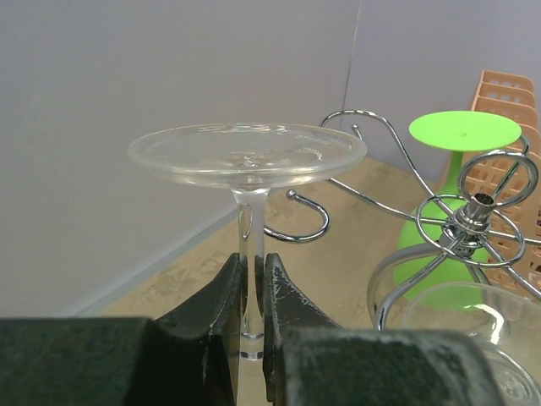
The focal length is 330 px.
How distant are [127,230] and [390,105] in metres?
0.680

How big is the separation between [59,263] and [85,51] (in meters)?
0.280

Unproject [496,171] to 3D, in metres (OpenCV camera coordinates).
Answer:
(0.259, -0.040, 0.379)

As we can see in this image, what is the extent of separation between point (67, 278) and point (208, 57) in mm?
386

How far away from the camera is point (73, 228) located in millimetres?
446

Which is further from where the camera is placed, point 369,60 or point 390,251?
point 369,60

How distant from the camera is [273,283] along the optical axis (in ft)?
0.344

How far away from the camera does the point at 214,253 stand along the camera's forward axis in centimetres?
59.7

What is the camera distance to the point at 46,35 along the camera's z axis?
1.092 ft

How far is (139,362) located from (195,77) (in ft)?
1.707

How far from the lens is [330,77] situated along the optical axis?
0.799 m

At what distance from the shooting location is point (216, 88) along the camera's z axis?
21.16 inches

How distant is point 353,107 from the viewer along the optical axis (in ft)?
2.951

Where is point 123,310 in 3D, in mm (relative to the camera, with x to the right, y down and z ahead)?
(-230, 159, 497)

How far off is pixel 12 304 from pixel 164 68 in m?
0.371

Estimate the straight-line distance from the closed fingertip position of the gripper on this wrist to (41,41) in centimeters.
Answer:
35.2

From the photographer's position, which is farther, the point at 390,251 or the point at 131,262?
the point at 390,251

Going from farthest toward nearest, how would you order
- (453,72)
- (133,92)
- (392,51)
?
(392,51)
(453,72)
(133,92)

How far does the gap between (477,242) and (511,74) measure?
0.573 m

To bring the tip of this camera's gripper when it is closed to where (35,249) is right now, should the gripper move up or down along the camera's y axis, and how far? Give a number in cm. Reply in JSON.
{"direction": "down", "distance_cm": 3.0}

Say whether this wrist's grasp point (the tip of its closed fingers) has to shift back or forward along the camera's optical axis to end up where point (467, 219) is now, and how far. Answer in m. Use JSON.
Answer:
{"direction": "forward", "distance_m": 0.027}

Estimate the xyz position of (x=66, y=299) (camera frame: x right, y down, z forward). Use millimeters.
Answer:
(-309, 139, 482)

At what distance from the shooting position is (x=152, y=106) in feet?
1.511

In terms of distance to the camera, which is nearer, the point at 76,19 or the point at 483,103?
the point at 76,19

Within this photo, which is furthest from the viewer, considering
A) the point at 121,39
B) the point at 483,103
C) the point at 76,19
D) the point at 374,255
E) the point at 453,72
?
the point at 453,72

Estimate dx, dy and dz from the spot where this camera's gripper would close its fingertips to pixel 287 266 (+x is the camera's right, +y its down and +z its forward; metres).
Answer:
(0.031, 0.081, 0.426)

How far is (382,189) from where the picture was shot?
774 millimetres
